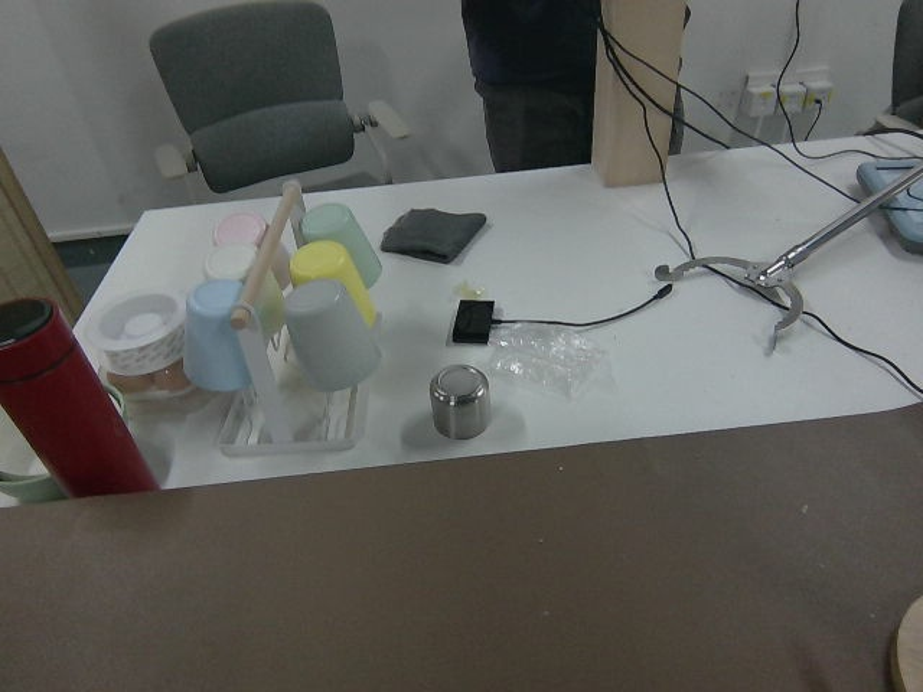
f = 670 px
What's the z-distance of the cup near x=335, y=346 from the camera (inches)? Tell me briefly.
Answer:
22.7 inches or so.
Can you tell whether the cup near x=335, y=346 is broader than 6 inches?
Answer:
no
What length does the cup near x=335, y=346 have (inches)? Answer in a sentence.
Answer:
My estimate is 3.9 inches.
